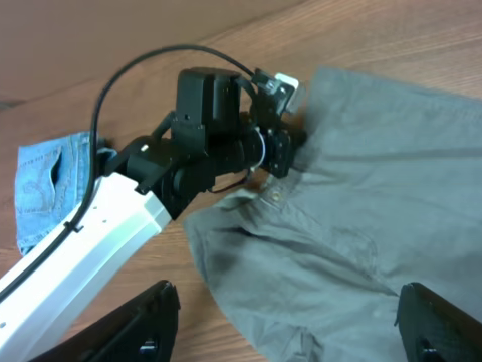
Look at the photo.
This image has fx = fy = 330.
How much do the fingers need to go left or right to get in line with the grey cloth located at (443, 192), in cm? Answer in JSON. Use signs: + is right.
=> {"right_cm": 21.3}
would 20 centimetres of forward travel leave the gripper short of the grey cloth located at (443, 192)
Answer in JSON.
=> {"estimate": true}
